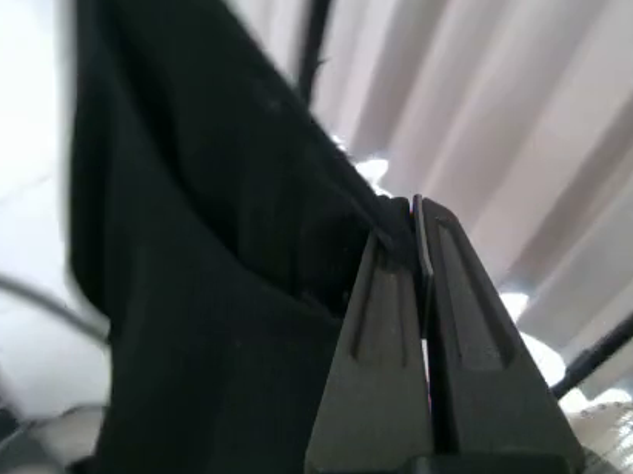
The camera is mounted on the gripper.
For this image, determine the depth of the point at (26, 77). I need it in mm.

1609

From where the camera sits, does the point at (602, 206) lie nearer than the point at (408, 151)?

Yes

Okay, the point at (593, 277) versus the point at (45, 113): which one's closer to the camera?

point at (593, 277)

